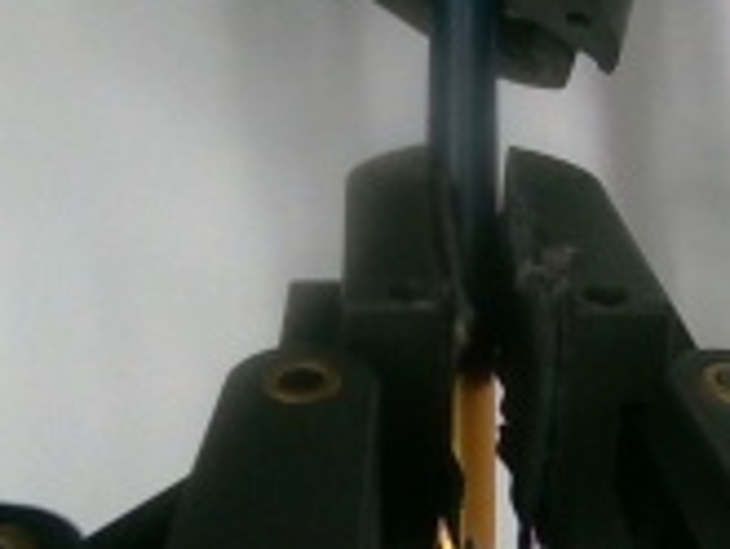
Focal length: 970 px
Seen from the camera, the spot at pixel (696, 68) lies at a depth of 17.4 centimeters.
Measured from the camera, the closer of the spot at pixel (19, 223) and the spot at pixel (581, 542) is the spot at pixel (581, 542).
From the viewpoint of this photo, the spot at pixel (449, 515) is 8.3 centimeters away.
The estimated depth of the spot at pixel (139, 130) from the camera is 19.5 centimeters.
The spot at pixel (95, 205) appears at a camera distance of 19.7 centimeters.
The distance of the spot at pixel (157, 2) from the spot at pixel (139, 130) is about 2.7 centimeters.
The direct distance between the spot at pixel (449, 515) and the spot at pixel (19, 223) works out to 14.5 centimeters.
